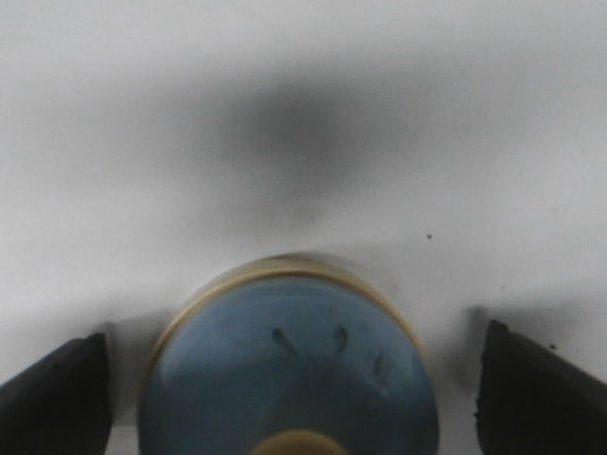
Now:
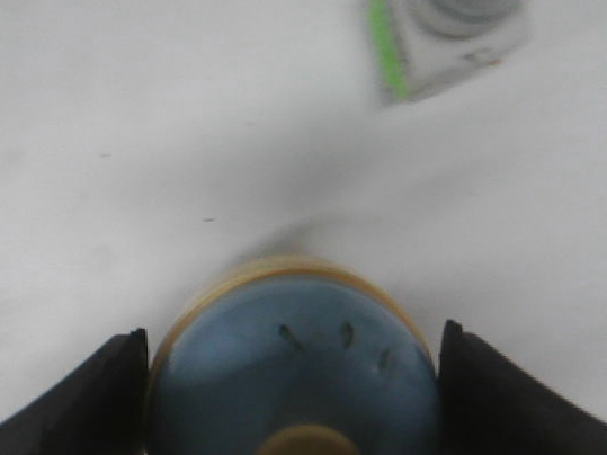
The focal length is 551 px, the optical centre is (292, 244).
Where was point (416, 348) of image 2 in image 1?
on the gripper
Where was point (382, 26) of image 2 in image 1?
out of view
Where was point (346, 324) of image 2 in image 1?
moved
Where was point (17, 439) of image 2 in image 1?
on the gripper
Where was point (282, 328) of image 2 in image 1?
moved
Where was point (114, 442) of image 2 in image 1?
on the gripper
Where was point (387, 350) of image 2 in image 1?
on the gripper
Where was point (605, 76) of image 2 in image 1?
out of view
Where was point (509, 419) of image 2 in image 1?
on the gripper
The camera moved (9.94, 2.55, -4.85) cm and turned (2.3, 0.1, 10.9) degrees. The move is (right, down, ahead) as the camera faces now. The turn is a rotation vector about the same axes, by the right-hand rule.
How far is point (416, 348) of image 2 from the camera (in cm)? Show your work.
Match in image 1: it moves with the camera, so can't triangulate
Depth by eye ≈ 10.1 cm
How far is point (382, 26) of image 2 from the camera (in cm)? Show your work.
Match in image 1: out of view, so can't triangulate
Depth by eye ≈ 14.5 cm
